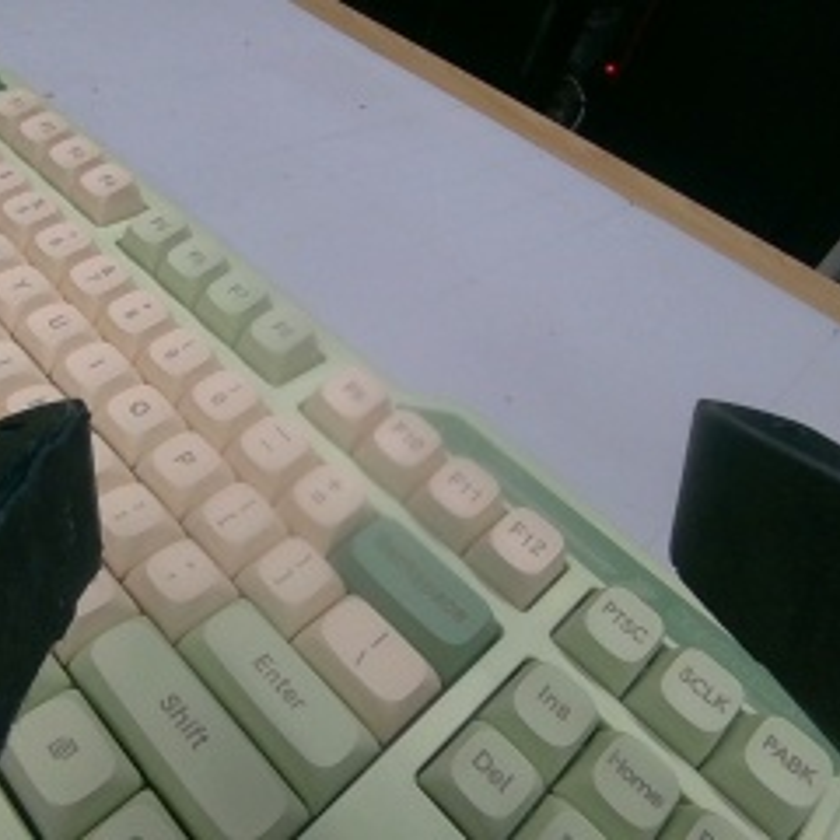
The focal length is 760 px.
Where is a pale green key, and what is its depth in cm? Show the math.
Pixel: (285, 708)
Opposite edges: (211, 616), (348, 781)
Apparent size = √((348 - 211)² + (781 - 616)²) = 214 px
Real size ≈ 4.0 cm
Distance from the camera = focal length · real size / apparent size = 760 · 4.0 / 214 = 14.2 cm
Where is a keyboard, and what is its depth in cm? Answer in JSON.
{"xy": [379, 652], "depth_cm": 15.3}
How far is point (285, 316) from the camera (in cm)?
21.2
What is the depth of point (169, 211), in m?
0.236
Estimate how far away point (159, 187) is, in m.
0.321
